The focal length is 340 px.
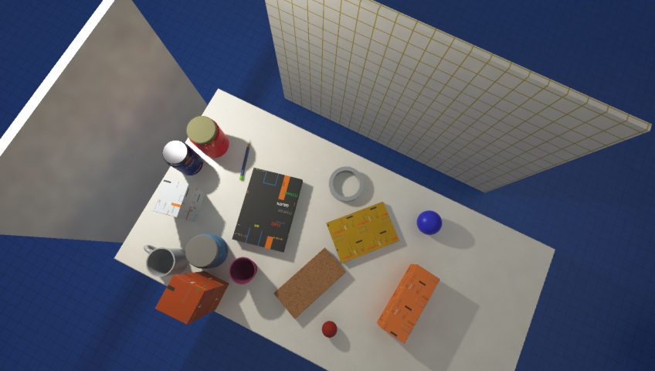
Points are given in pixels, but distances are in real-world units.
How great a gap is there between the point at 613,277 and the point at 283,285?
1.64 m

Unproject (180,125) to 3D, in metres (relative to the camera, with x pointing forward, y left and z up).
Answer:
(1.179, 0.514, 0.209)

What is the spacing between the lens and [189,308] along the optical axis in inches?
27.46

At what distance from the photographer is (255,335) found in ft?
4.89

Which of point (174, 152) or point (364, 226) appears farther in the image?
point (364, 226)

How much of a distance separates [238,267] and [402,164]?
1044 mm

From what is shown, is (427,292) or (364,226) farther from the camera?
(364,226)

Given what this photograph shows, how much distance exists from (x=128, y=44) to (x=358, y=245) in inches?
29.95

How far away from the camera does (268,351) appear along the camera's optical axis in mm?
1480

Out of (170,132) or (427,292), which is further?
(170,132)

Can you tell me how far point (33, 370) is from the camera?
56.51 inches

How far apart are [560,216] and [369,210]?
4.076ft

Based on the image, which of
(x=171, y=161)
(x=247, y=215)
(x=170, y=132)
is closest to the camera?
(x=171, y=161)

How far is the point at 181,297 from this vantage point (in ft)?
2.30

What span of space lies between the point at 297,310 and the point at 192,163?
0.47m

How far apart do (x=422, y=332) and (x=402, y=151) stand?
0.95 meters

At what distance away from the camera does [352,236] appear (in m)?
0.92

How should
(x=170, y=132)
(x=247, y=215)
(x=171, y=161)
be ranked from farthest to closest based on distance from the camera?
(x=170, y=132), (x=247, y=215), (x=171, y=161)

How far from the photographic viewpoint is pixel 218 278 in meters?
0.90

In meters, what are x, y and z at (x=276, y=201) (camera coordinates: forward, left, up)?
(0.920, 0.140, -0.043)

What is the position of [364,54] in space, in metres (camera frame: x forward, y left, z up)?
(1.084, -0.118, 0.421)

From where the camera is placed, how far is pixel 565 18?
6.151 feet

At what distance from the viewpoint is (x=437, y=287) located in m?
0.92
